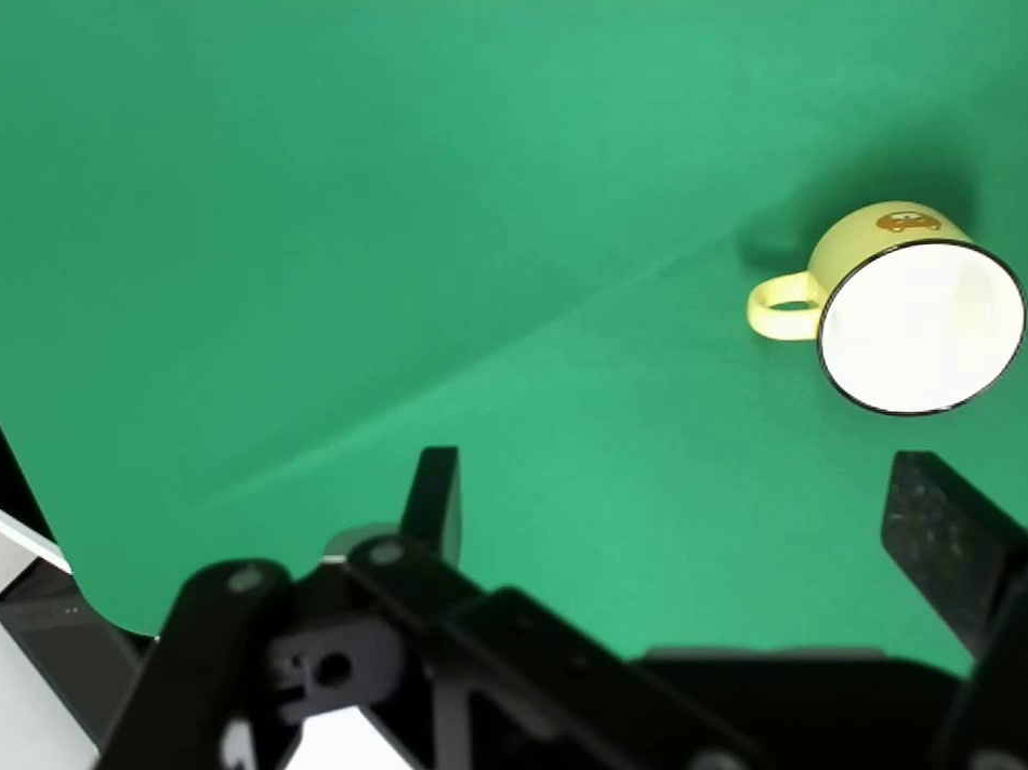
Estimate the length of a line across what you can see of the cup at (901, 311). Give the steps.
True size: about 11.2 cm
Edge pixels: (815, 248), (995, 379)
Apparent size = sqrt((995 - 815)^2 + (379 - 248)^2) = 223 px
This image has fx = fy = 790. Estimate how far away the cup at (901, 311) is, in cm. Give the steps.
Depth = focal length * true size / apparent size = 790 * 11.2 / 223 = 39.7 cm
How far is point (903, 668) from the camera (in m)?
0.094
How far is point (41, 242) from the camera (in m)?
0.544
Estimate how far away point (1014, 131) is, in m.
0.412
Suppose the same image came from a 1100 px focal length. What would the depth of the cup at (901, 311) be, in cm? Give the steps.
Depth = focal length * true size / apparent size = 1100 * 11.2 / 223 = 55.2 cm
